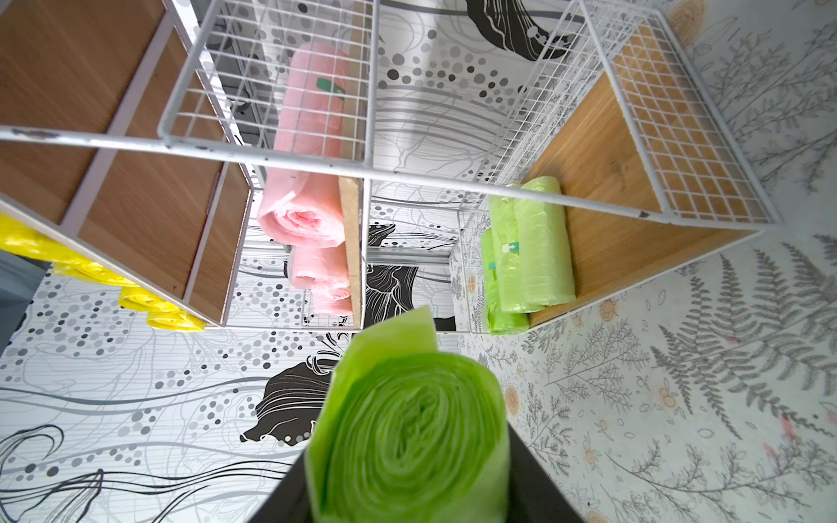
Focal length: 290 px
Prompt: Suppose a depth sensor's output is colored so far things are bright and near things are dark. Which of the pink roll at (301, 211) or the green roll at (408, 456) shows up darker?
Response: The green roll.

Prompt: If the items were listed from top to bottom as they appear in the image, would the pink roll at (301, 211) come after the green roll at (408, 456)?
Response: No.

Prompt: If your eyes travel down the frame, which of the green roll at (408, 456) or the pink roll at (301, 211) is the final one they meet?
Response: The green roll.

